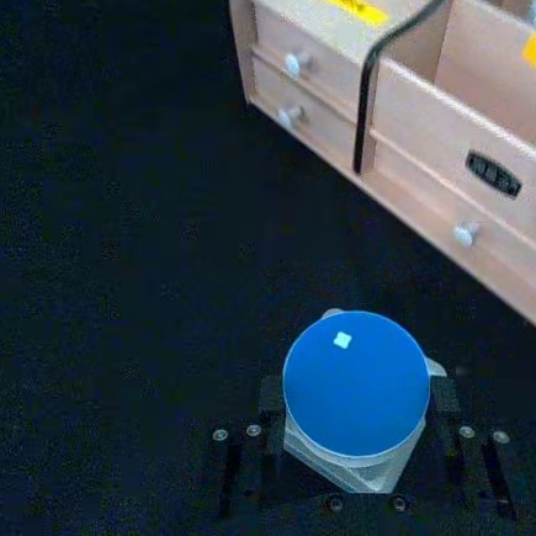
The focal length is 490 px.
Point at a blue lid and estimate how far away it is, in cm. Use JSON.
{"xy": [355, 370], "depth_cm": 15.6}
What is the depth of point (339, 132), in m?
0.303
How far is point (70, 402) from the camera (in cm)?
23.3
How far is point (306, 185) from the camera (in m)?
0.313
